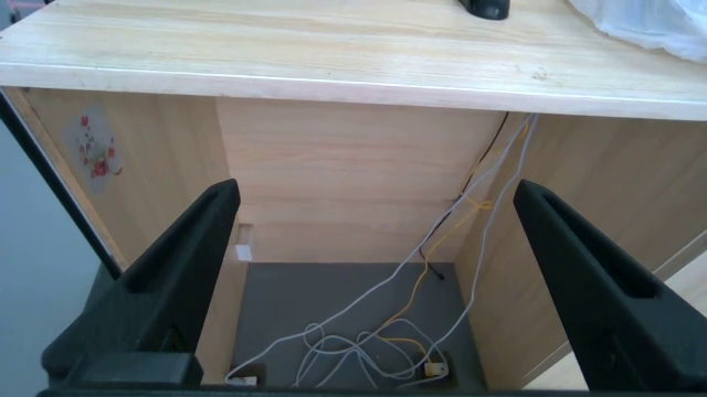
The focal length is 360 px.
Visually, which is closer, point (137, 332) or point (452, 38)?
point (137, 332)

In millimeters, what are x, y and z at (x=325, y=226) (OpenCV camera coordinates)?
(-89, 73, 1140)

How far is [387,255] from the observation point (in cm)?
126.6

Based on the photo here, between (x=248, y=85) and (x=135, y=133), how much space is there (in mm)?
283

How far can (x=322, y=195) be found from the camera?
1043 millimetres

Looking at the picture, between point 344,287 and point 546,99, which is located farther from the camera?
point 344,287

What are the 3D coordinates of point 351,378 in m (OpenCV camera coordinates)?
(-0.007, 0.505, 1.047)

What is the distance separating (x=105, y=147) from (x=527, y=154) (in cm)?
85.2

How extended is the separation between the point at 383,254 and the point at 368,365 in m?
0.361

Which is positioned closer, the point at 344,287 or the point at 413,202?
the point at 413,202

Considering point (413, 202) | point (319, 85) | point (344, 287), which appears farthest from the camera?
point (344, 287)

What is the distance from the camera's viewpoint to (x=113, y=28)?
313 millimetres

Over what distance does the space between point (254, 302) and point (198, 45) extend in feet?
3.254

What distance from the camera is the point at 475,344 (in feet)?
3.731

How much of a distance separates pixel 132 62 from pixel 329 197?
78.8 cm

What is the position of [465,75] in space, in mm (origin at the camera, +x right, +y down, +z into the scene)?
(93, -107, 307)

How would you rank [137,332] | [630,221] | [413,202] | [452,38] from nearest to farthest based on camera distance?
[137,332]
[452,38]
[630,221]
[413,202]

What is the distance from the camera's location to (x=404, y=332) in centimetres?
114.2

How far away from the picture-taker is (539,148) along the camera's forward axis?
84.7cm

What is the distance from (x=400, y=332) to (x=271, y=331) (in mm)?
398

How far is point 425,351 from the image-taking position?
43.81 inches

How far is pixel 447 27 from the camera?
390 mm

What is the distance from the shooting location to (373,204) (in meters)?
1.084
